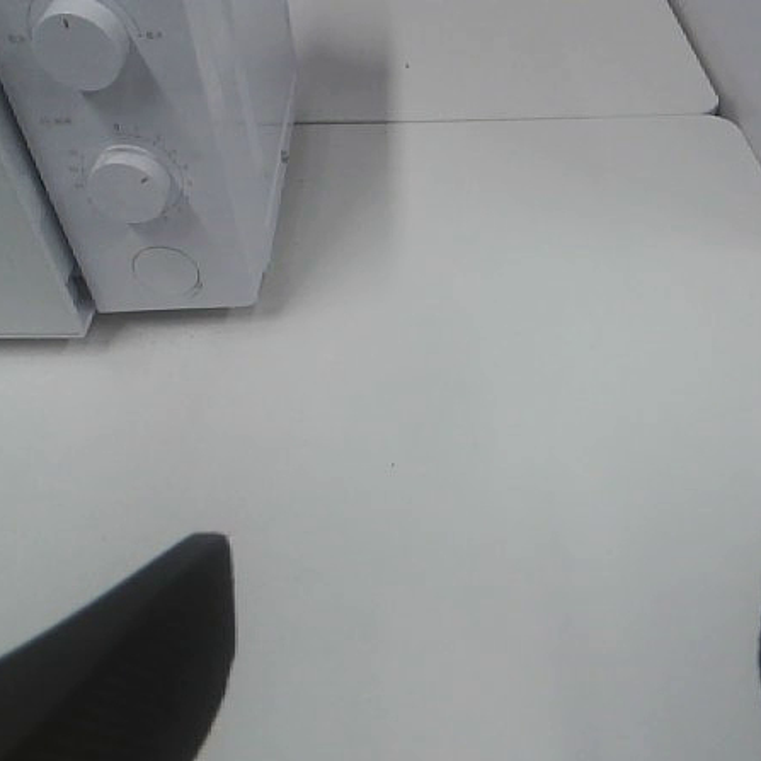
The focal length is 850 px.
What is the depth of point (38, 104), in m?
0.411
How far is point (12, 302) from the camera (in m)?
0.491
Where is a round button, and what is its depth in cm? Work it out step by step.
Position in the image: (164, 271)
Edge pixels: (133, 271), (198, 271)
Size in pixels = 198 - 133 = 65 px
Actual size ~ 3.5 cm
Depth = focal length * actual size / size in pixels = 850 * 3.5 / 65 = 45.8 cm
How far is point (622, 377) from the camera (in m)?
0.496
